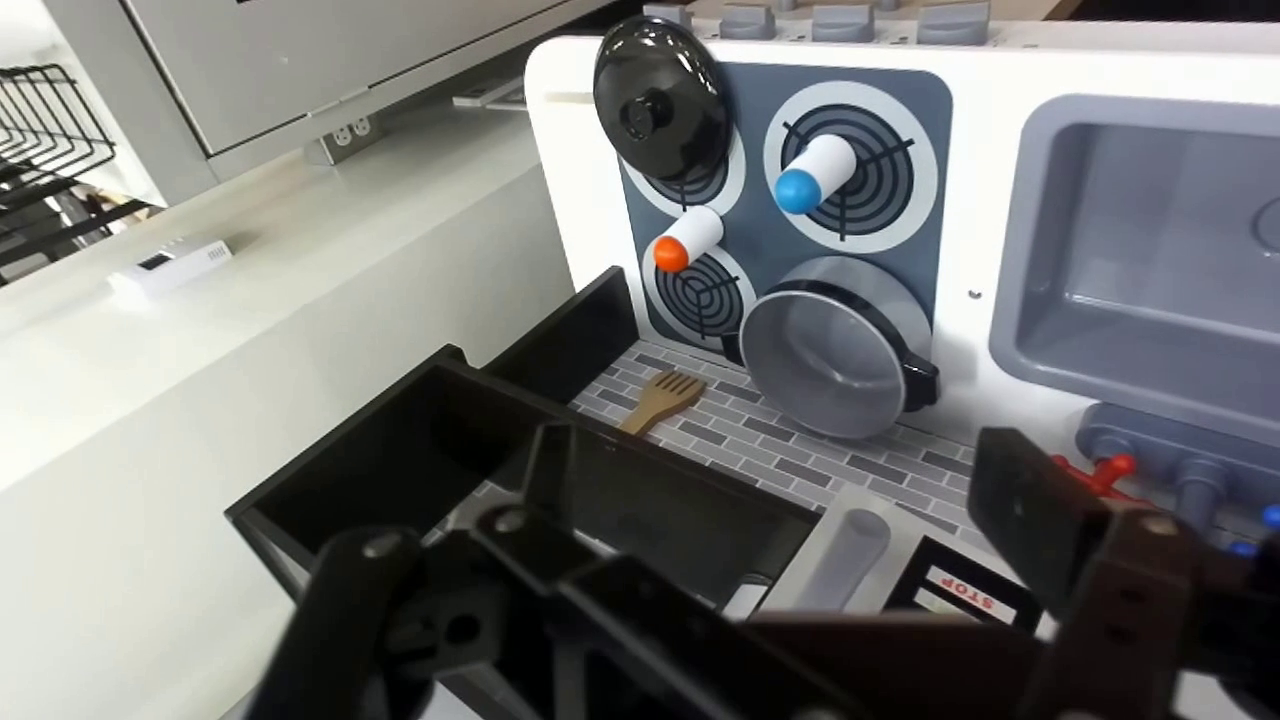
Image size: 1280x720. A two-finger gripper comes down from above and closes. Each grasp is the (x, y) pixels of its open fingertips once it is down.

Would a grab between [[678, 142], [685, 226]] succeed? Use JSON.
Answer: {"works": false, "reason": "finger_hits_object"}

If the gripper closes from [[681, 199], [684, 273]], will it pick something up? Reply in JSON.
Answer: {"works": true}

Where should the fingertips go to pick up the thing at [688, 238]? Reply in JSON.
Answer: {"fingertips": [[667, 213], [708, 265]]}

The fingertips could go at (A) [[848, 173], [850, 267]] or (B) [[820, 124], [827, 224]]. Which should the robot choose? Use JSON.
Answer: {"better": "B", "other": "slips"}

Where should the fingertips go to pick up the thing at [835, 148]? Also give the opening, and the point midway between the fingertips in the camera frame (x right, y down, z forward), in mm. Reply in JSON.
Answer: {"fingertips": [[788, 142], [842, 206]], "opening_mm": 52, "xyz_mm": [110, -118, 460]}

